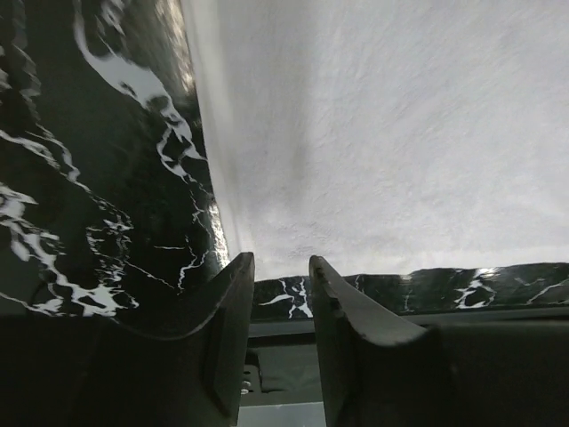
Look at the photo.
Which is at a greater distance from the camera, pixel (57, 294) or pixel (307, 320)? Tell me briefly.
Pixel (307, 320), I'd say.

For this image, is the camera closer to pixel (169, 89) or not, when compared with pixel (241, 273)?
Nope.

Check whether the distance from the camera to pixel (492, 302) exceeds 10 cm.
Yep.

